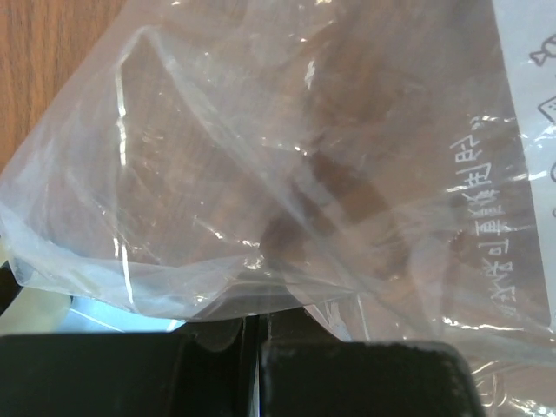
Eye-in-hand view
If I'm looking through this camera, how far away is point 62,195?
15.4 centimeters
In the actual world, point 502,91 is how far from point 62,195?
17.8 centimeters
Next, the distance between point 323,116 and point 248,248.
7.1 centimeters
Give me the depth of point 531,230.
12.3 centimeters
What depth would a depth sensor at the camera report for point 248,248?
15.6 centimeters
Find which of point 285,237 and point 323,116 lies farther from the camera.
Point 285,237
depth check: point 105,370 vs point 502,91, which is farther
Point 502,91
